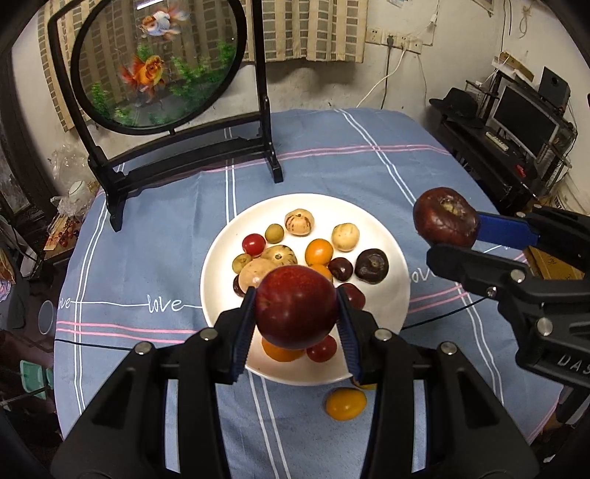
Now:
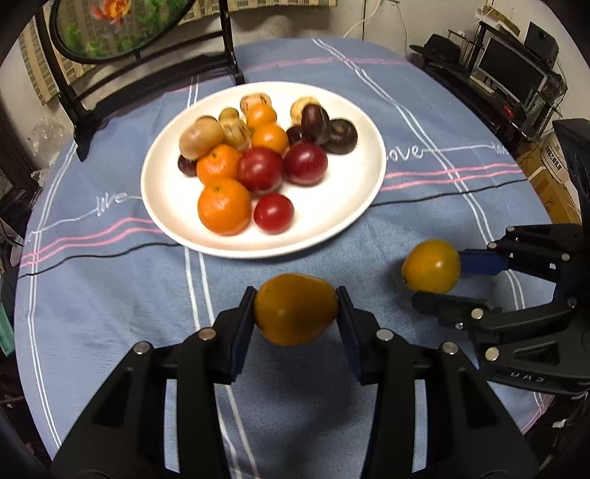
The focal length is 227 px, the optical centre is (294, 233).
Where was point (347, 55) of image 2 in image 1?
[378, 142]
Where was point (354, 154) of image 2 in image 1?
[385, 281]
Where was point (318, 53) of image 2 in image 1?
[351, 138]
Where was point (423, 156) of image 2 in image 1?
hidden
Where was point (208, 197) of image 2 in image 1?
hidden
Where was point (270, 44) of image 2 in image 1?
[302, 117]
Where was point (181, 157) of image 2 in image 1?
[236, 282]
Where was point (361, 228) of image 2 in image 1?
hidden
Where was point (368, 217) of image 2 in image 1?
hidden
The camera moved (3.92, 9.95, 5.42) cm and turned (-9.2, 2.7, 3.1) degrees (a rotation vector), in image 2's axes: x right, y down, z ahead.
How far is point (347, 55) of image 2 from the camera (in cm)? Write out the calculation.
In image 1: (378, 142)
Lens distortion: too large to triangulate
Depth by eye ≈ 37.0 cm
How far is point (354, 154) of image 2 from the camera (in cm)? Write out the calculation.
In image 1: (385, 281)
Lens distortion: too large to triangulate
Depth by eye ≈ 22.7 cm
